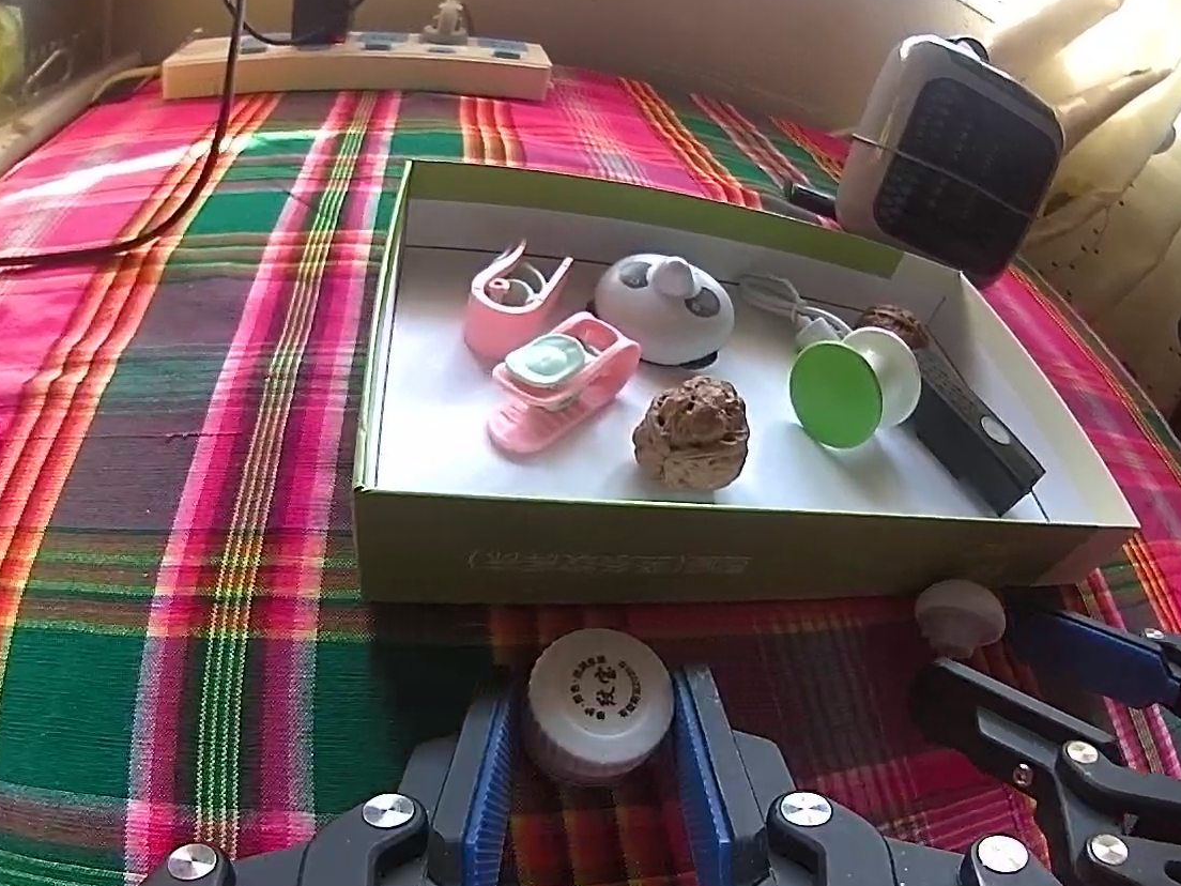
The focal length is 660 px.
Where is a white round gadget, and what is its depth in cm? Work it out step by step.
Position in the image: (600, 699)
Endpoints: (598, 628), (598, 783)
Span in pixels = 783 - 628 = 155 px
Actual span ≈ 2.8 cm
Distance = focal length × actual span / span in pixels = 660 × 2.8 / 155 = 11.9 cm
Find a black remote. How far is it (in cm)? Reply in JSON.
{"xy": [951, 419], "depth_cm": 19.9}
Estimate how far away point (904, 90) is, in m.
0.253
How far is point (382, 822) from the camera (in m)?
0.075
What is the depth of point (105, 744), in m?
0.098
